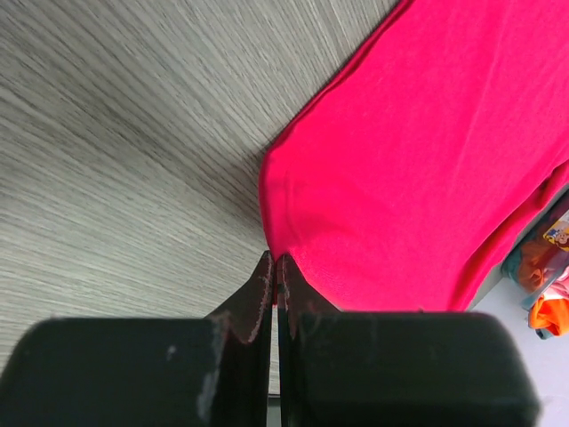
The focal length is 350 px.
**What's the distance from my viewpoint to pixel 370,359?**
Roughly 0.032 meters

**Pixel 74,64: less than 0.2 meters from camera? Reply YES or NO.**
YES

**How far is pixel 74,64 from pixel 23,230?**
Roughly 0.066 meters

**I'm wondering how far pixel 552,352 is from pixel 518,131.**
Roughly 0.652 meters

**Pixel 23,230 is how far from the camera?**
Roughly 0.130 meters

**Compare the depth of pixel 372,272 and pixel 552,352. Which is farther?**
Pixel 552,352

